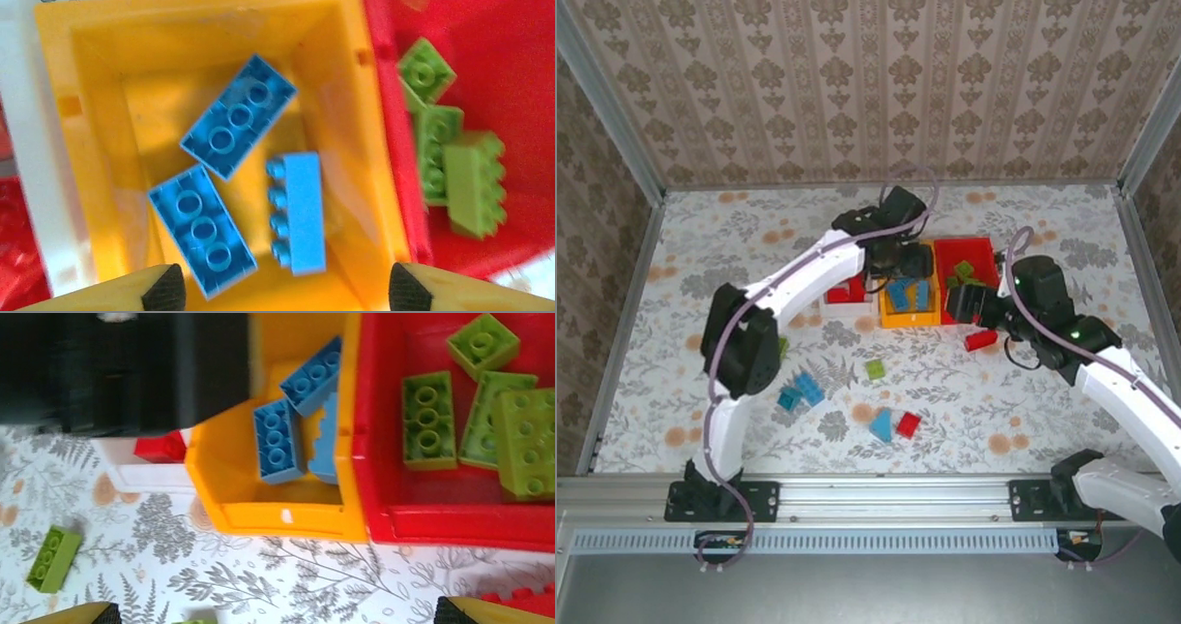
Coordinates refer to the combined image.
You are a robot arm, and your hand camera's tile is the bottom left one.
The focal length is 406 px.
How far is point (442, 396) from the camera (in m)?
0.271
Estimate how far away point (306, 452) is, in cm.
32.4
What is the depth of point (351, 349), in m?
0.250
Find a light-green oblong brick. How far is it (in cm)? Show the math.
Pixel: (53, 559)
Endpoints: (39, 592), (68, 529)
Apparent span = √((68 − 39)² + (592 − 529)²) = 69 px
Actual span ≈ 6.7 cm
Distance = focal length × actual span / apparent span = 406 × 6.7 / 69 = 39.4 cm
